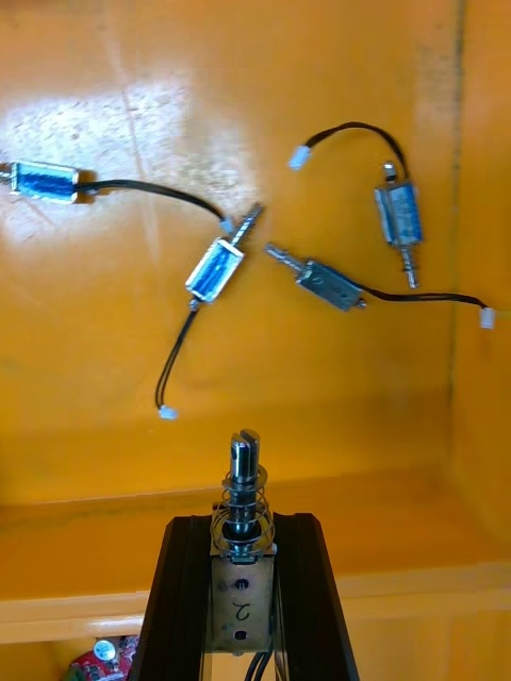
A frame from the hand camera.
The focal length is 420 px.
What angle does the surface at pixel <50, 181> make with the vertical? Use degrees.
83°
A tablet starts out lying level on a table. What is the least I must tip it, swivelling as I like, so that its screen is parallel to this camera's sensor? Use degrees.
20°
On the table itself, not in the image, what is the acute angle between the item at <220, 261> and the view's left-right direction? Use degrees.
55°
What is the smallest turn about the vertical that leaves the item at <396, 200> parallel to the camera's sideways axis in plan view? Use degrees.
76°
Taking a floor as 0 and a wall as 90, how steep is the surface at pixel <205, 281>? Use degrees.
8°
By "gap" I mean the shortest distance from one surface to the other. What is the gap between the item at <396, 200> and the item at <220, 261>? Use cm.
5.4 cm
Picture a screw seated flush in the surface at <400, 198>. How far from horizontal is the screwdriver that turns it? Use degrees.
89°
